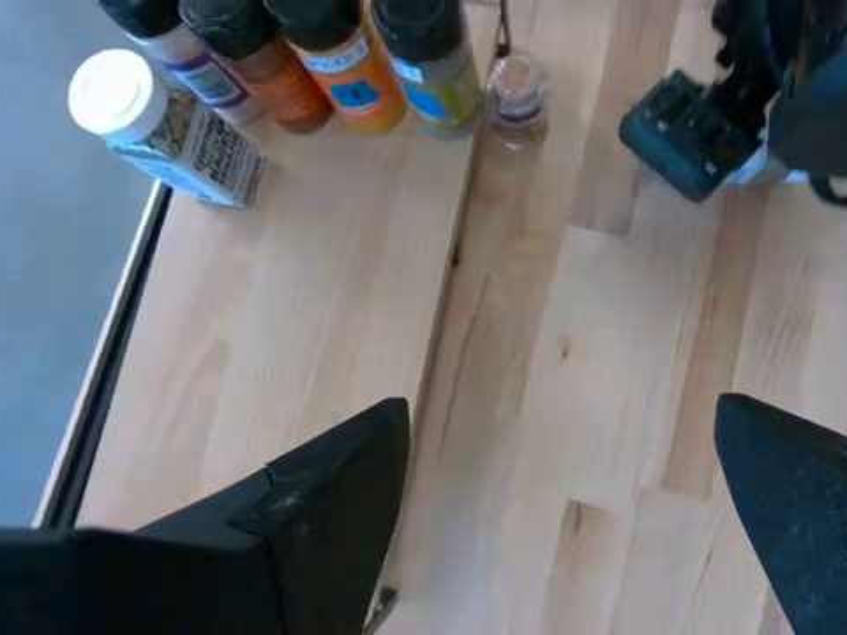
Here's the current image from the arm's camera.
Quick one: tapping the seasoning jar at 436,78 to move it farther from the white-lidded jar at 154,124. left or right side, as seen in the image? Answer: Left.
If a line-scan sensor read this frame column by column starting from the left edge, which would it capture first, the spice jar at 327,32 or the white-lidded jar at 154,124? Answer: The white-lidded jar.
